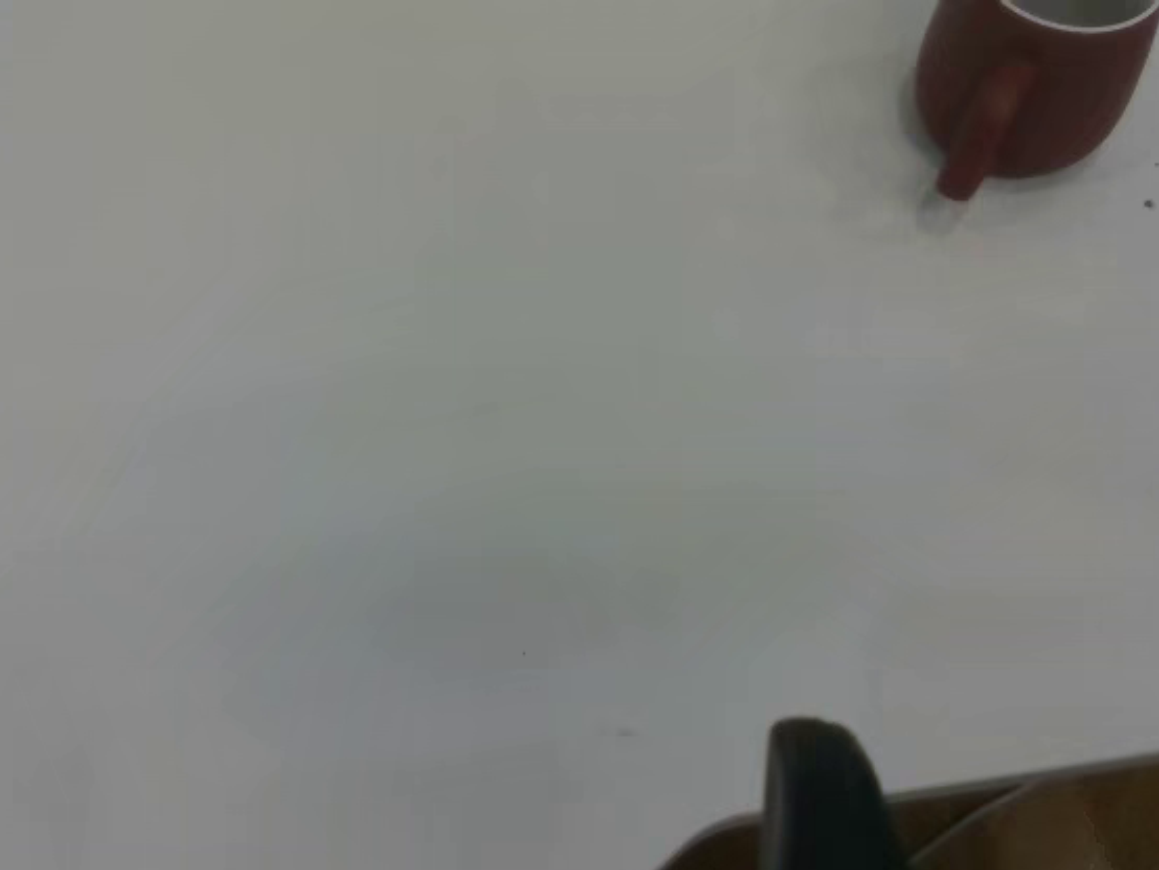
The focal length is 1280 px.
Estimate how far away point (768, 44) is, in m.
0.61
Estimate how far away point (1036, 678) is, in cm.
47.6
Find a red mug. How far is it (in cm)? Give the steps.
Location: (1024, 82)
Endpoints: (917, 100), (1128, 100)
Apparent size = 1128 - 917 = 211 px
Physical size ~ 8.5 cm
Distance = focal length * physical size / apparent size = 1280 * 8.5 / 211 = 51.6 cm
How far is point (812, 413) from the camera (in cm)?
52.5
